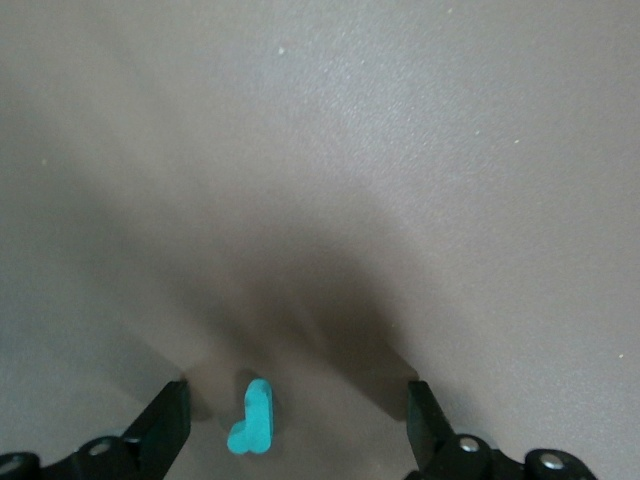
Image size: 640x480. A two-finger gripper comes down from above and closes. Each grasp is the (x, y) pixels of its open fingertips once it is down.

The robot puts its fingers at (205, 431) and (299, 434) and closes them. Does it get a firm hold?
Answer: Yes

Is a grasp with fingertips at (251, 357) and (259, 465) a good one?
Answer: Yes

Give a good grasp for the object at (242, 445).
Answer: [[203, 409], [302, 415]]

